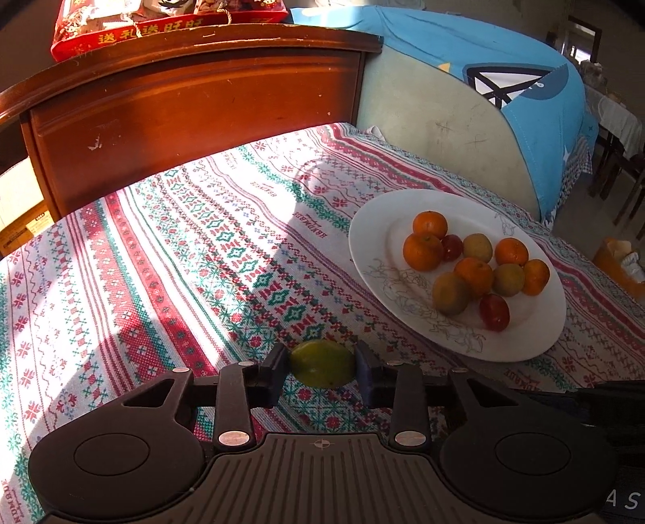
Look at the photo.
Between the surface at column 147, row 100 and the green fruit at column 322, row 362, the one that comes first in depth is the green fruit at column 322, row 362.
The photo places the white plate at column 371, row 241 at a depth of 0.23 m.
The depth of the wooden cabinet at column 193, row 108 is 0.26 m.
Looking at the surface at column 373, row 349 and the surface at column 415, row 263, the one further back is the surface at column 415, row 263.
